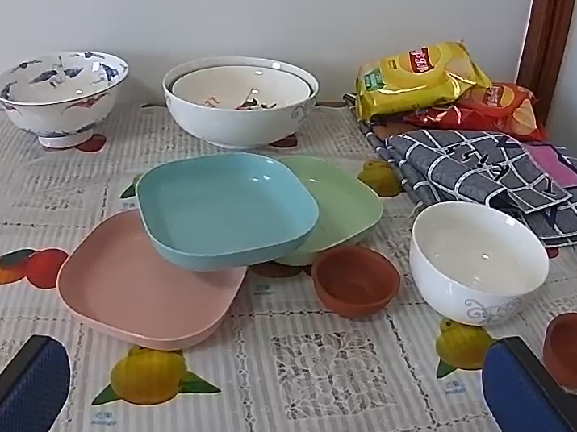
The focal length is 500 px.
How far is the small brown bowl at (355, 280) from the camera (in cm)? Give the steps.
Real size ≈ 7.0 cm
Edge pixels: (313, 282), (399, 282)
Apparent size = 399 - 313 = 86 px
Depth = focal length × real size / apparent size = 500 × 7.0 / 86 = 40.7 cm
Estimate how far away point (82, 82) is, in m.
0.64
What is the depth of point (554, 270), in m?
0.45
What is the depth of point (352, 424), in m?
0.30
